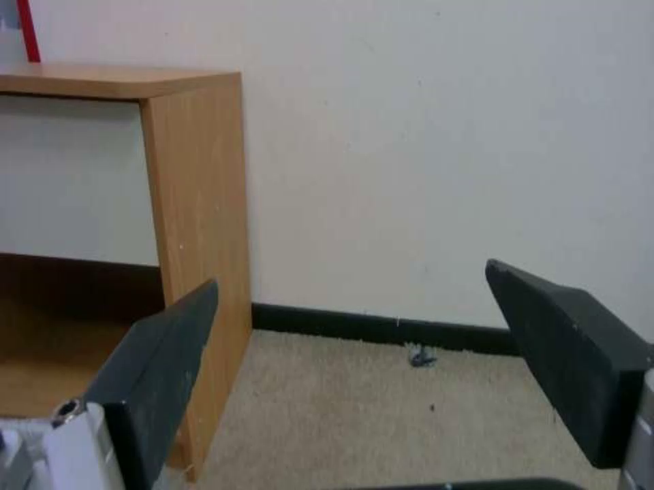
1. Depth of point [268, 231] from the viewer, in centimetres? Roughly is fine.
About 76 cm
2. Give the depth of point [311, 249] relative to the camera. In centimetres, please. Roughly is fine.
About 77 cm
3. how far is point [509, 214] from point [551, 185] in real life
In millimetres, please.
About 89 mm
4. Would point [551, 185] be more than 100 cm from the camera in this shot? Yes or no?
No
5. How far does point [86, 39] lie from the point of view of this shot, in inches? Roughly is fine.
About 26 in
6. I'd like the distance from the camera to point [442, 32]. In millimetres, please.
About 604 mm
